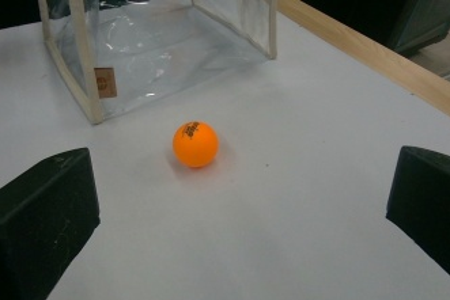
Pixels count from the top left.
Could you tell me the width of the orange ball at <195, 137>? Around 3.8 centimeters
